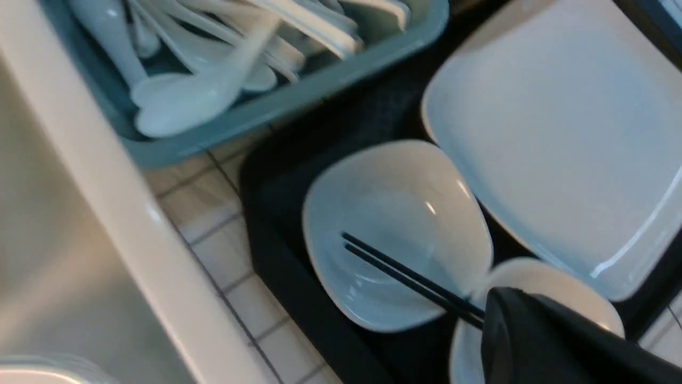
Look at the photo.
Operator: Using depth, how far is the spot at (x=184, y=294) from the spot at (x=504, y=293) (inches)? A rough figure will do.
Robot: 5 in
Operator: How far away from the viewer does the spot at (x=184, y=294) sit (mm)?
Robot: 174 mm
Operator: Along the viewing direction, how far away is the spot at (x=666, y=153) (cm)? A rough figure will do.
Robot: 43 cm
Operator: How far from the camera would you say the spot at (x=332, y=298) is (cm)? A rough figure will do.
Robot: 30 cm
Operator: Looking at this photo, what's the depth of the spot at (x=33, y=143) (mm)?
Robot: 296 mm
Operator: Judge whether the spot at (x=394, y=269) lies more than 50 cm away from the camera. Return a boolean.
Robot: False
